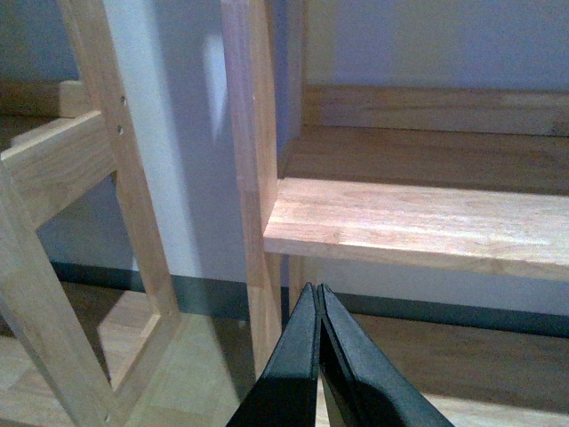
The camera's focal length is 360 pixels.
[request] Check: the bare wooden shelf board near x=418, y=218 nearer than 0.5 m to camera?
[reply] yes
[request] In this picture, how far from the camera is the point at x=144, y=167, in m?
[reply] 0.656 m
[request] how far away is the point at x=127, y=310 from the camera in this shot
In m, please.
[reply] 0.784 m
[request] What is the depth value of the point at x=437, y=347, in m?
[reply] 0.684 m
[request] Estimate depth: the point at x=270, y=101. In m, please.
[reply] 0.288 m
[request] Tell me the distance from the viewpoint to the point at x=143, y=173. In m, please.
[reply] 0.633 m
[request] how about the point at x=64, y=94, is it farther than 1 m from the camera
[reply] no
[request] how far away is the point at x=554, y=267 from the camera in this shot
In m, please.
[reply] 0.269 m
